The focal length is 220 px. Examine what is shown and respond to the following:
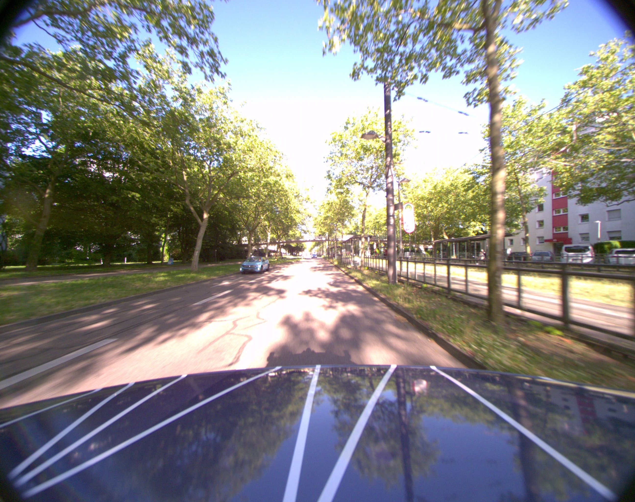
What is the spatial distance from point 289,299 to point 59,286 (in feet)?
33.4

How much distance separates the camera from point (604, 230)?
29906mm

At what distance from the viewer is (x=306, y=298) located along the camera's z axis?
839 centimetres

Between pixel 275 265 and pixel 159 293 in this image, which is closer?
pixel 159 293

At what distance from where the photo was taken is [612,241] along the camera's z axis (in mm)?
26489

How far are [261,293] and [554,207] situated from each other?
48658mm

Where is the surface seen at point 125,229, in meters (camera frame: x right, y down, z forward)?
(-18.12, -2.23, 20.90)

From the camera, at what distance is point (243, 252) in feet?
188

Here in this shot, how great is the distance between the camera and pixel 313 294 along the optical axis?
9.12 meters

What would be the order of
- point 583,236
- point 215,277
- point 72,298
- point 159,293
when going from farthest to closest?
1. point 583,236
2. point 215,277
3. point 159,293
4. point 72,298

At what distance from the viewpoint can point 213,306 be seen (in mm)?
7717

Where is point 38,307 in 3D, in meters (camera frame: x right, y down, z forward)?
(-8.51, 1.62, 6.77)

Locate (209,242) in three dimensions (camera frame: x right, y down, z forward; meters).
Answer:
(-17.49, -1.77, 35.53)

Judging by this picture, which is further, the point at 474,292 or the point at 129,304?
the point at 129,304

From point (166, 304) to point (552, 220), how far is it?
51.9 metres

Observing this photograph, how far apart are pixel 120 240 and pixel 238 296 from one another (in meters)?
17.4

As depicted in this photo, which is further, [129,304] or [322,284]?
[322,284]

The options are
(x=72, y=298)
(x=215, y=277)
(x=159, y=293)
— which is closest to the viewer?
(x=72, y=298)

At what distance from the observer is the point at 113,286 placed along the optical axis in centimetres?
1032

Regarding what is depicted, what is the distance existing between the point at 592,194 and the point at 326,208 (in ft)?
85.8

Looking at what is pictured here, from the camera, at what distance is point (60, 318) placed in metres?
6.17

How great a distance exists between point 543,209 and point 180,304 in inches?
2056

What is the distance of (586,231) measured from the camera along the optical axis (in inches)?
1248
